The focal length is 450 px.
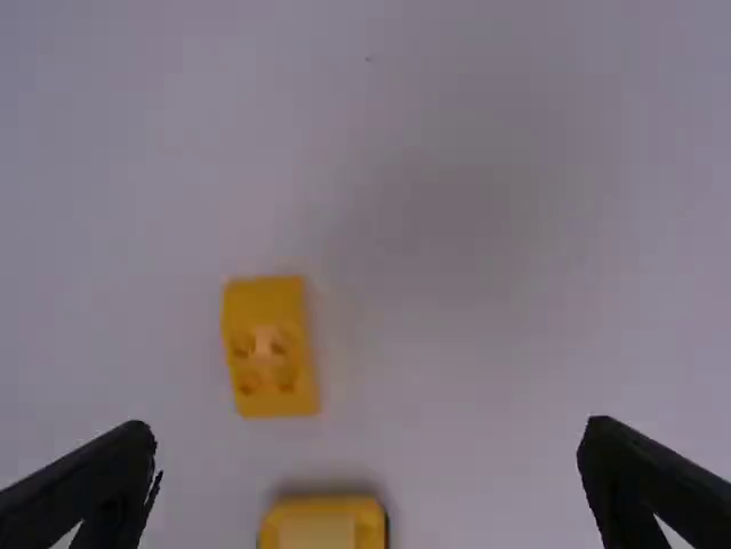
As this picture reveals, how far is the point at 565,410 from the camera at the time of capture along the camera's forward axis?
7.73 inches

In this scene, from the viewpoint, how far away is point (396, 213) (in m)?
0.179

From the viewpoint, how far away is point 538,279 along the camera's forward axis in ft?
0.602

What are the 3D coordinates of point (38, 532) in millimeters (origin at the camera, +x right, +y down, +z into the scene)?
(-47, 36, 63)

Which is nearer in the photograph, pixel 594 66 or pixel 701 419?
pixel 594 66

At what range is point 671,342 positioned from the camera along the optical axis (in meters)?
0.188

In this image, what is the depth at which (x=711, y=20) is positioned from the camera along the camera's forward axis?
0.160m

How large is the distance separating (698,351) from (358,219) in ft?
0.508

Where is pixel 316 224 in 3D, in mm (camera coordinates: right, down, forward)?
(-20, -22, 181)

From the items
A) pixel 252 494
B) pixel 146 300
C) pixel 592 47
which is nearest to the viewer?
pixel 592 47

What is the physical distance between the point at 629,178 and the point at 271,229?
14.3 centimetres

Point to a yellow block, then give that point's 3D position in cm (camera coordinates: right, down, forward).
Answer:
(270,347), at (-3.8, 2.6, 17.4)

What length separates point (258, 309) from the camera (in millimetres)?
174

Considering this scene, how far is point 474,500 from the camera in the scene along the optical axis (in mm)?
208

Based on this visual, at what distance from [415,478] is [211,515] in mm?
100

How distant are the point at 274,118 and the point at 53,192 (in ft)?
0.317

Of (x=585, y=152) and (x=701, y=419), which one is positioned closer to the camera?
(x=585, y=152)

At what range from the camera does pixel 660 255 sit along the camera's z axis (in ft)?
0.590
